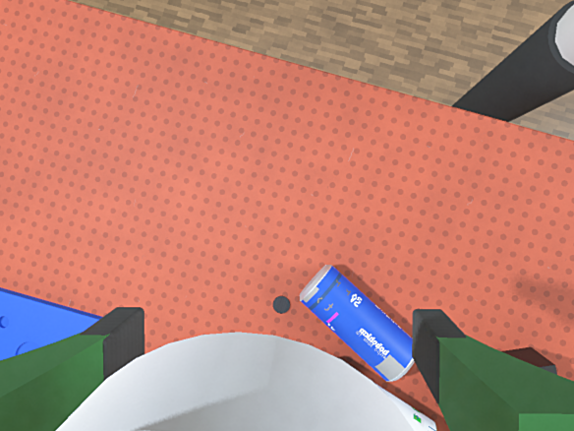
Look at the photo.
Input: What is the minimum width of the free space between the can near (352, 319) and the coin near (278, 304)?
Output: about 0.9in
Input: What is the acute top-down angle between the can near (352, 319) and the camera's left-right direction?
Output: about 42°
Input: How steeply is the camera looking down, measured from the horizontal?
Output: about 83°
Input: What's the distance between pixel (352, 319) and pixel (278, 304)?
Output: about 3.9in
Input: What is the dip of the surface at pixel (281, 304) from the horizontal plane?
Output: about 0°
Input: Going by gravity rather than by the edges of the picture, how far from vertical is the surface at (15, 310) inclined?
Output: about 90°
